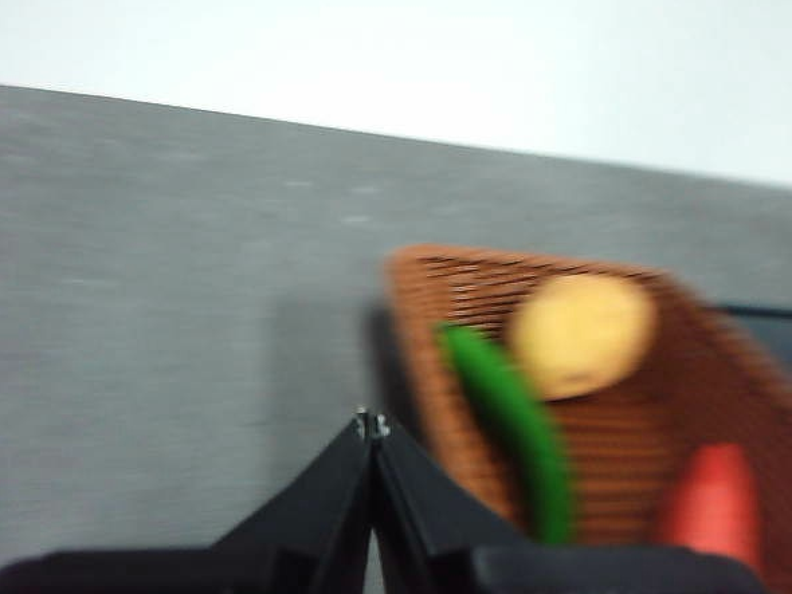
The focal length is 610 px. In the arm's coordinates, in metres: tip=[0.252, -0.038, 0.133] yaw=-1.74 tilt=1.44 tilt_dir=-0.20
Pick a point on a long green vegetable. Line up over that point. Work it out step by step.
Long green vegetable: pixel (518, 435)
Going straight down, the gripper lands: below the image
Offset right in the image ≈ 0.085 m
Offset up in the image ≈ 0.111 m
Image right, in the arm's axes = (cos(yaw), sin(yaw)) = (cos(-1.74), sin(-1.74)) = (-0.168, -0.986)
Image up, in the arm's axes = (-sin(yaw), cos(yaw)) = (0.986, -0.168)
Move = offset right × image right + offset up × image up = 0.085 × (-0.168, -0.986) + 0.111 × (0.986, -0.168) = (0.095, -0.102) m
Goal = tip + move = (0.252, -0.038) + (0.095, -0.102) = (0.347, -0.140) m
Length of the move = √(0.095² + (-0.102)²) = 0.139 m
Already lined up (within 0.02 m)? 0.139 ≥ 0.02, so no
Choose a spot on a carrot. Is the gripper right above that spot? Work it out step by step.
Carrot: pixel (718, 502)
Going straight down, the gripper lands: below the image
Offset right in the image ≈ 0.170 m
Offset up in the image ≈ 0.089 m
Image right, in the arm's axes = (cos(yaw), sin(yaw)) = (cos(-1.74), sin(-1.74)) = (-0.168, -0.986)
Image up, in the arm's axes = (-sin(yaw), cos(yaw)) = (0.986, -0.168)
Move = offset right × image right + offset up × image up = 0.170 × (-0.168, -0.986) + 0.089 × (0.986, -0.168) = (0.059, -0.183) m
Goal = tip + move = (0.252, -0.038) + (0.059, -0.183) = (0.311, -0.221) m
Length of the move = √(0.059² + (-0.183)²) = 0.192 m
Lined up (within 0.02 m)? 0.192 ≥ 0.02, so no
